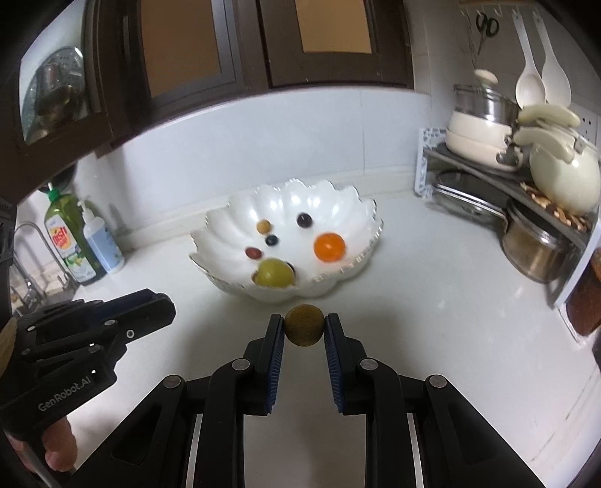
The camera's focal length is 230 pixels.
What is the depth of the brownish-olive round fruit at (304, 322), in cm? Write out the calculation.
True size ~ 2.2 cm
Edges: (304, 304), (304, 346)
Size in pixels = 346 - 304 = 42 px
Distance = focal length * true size / size in pixels = 230 * 2.2 / 42 = 12.0 cm
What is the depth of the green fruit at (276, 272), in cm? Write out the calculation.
True size ~ 4.3 cm
Edges: (257, 270), (294, 275)
Size in pixels = sqrt((294 - 257)**2 + (275 - 270)**2) = 37 px
Distance = focal length * true size / size in pixels = 230 * 4.3 / 37 = 26.7 cm
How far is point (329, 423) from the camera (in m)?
0.175
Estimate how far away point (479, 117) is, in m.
0.256
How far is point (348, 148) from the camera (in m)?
0.448
